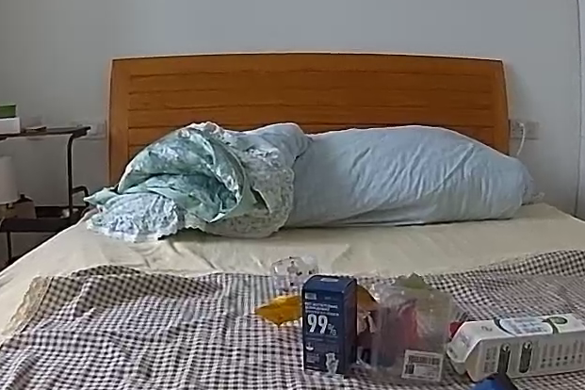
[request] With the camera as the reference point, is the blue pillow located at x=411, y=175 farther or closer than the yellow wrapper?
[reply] farther
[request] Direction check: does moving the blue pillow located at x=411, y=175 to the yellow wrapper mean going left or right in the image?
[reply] left
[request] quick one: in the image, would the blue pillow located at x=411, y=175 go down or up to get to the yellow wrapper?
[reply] down
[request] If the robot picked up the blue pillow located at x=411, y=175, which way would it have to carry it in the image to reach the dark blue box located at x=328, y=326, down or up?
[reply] down
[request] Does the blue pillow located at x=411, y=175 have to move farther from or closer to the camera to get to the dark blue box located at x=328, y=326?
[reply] closer
